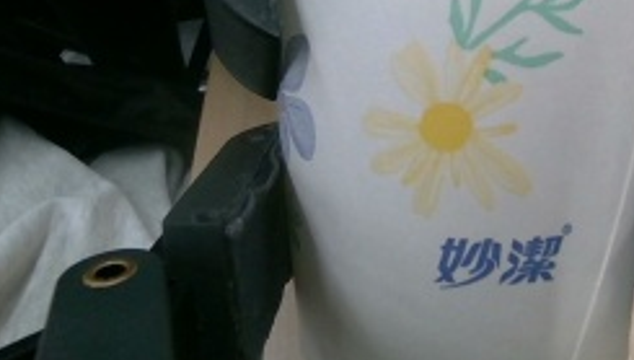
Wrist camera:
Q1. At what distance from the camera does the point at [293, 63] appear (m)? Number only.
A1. 0.080

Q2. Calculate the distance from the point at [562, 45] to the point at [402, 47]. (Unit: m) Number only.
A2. 0.020

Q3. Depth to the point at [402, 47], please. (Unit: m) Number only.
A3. 0.067

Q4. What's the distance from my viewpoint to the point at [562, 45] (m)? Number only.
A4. 0.063

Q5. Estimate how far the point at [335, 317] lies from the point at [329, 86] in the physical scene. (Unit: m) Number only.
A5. 0.035

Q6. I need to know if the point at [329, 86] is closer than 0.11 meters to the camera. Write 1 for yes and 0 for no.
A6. 1

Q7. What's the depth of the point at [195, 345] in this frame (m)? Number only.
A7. 0.077

